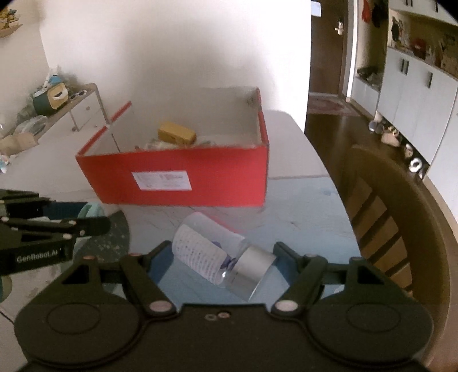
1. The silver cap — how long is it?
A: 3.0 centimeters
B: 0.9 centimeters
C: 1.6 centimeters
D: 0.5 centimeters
A
